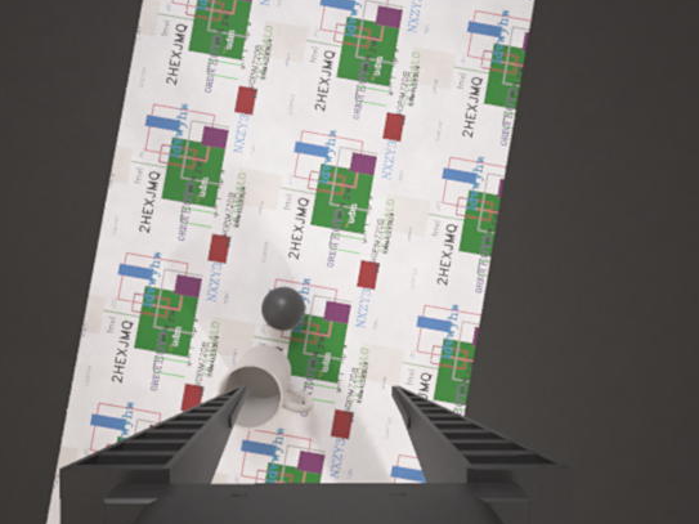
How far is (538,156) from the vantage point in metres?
1.380

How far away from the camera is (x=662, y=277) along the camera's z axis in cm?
140.9

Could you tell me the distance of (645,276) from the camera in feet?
4.606

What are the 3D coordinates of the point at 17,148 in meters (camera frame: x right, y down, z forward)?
(-1.254, -0.424, 1.229)

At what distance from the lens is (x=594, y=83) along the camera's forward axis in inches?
55.14

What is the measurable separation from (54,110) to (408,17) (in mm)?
1431

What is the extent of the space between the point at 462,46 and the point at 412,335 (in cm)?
40.6

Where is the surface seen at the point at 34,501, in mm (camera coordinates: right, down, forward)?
(-1178, 895, 1214)

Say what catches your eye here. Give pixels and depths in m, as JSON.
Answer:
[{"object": "mug", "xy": [263, 386], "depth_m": 0.464}, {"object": "ball", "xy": [283, 308], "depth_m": 0.416}]

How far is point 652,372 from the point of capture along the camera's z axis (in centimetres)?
140.0

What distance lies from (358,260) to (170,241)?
259 mm

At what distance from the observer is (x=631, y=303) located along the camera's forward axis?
1.398 meters

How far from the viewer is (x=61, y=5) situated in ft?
4.098

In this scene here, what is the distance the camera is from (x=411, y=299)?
0.485 metres

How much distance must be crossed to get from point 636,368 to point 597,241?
50.5 centimetres
